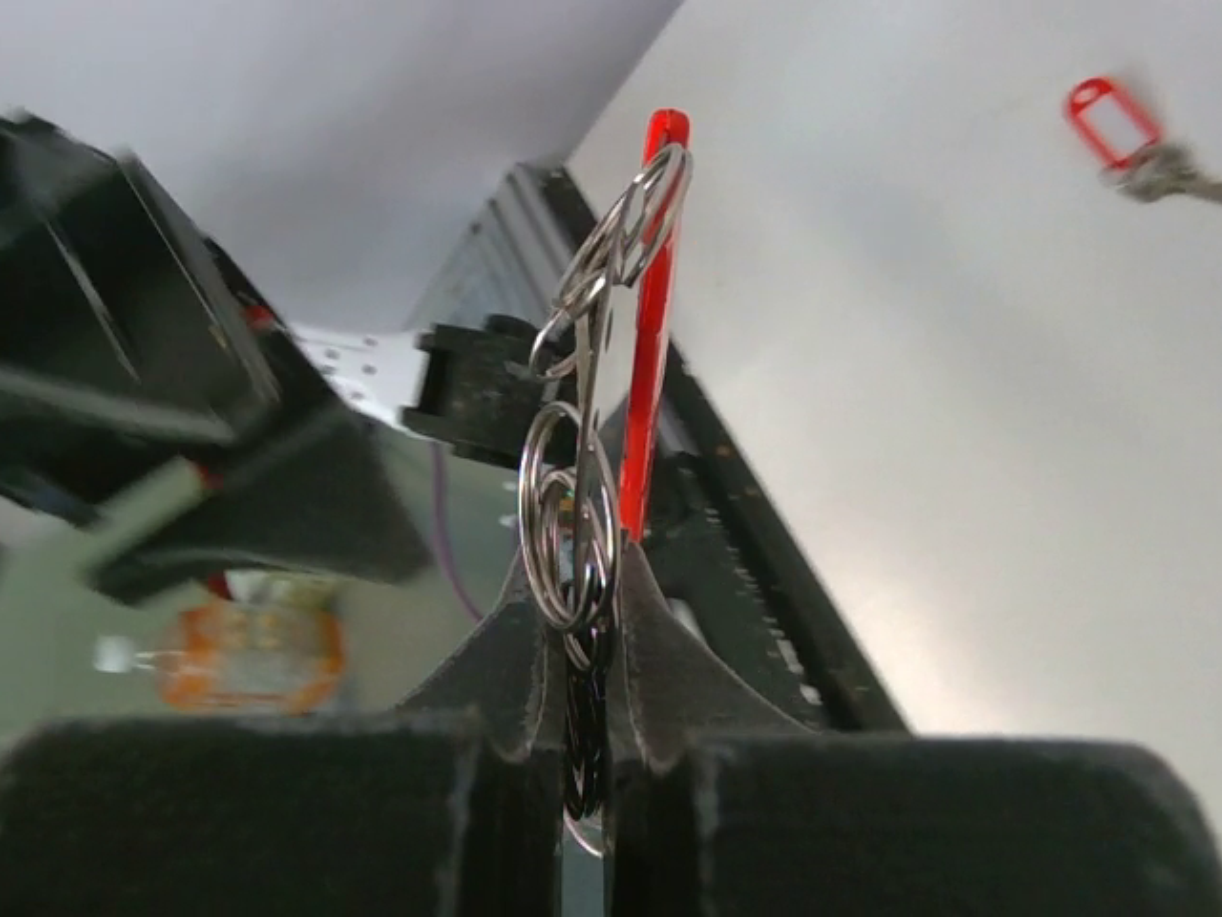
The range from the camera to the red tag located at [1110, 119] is 14.7 inches.
